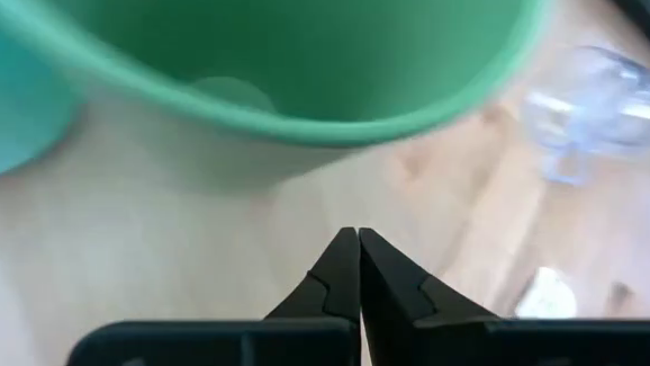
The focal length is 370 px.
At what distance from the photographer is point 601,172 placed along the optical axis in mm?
306

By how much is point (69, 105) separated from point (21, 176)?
0.032 m

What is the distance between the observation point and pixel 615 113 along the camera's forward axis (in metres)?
0.331

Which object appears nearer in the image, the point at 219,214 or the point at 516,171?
the point at 219,214

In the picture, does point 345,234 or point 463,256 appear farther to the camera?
point 463,256

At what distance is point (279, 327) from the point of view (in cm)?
3.5

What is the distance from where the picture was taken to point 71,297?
13.3 centimetres

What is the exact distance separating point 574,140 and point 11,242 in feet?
1.215

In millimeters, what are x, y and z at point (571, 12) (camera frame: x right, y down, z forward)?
(233, -160, 340)

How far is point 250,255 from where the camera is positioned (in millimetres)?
157

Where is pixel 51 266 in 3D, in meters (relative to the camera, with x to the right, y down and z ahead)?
(-0.101, 0.031, 0.133)

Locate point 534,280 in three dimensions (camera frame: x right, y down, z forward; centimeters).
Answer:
(14.9, 7.0, 25.7)

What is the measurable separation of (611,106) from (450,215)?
0.218 meters

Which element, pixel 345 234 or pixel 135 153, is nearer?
pixel 345 234

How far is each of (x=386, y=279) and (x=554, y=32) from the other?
13.99 inches

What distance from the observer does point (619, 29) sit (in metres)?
0.361

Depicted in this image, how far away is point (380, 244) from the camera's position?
9.3cm

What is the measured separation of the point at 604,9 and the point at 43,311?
0.495 metres

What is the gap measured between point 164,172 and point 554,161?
28.7cm

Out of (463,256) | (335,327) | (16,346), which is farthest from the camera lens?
(463,256)

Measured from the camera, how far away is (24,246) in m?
0.131

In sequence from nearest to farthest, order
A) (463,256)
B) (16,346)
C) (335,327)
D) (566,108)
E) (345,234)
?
(335,327) < (345,234) < (16,346) < (463,256) < (566,108)

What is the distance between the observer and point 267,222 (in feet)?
0.532
